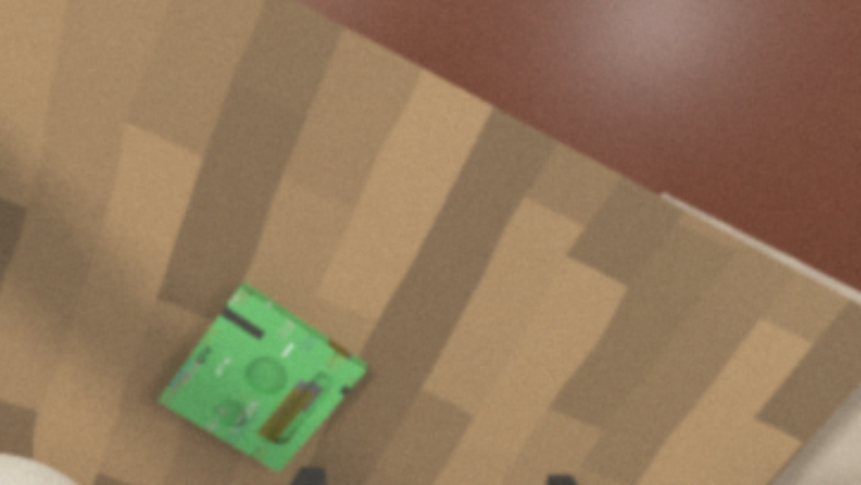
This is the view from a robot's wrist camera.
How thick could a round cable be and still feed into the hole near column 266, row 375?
0.02 metres
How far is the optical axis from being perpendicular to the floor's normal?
73 degrees
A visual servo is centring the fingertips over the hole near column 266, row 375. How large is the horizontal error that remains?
0.10 metres
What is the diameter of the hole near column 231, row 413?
0.02 metres
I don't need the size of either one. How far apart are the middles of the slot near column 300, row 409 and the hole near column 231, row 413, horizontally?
0.04 metres
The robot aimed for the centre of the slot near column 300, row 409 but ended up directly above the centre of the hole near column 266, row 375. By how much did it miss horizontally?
0.03 metres
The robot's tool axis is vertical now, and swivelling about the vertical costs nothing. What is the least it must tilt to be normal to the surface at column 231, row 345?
0 degrees
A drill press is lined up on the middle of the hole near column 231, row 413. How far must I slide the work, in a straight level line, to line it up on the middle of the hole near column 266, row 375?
0.03 metres
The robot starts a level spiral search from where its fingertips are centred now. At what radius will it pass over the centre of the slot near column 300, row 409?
0.10 metres
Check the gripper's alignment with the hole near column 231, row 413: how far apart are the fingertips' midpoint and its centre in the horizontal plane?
0.13 metres
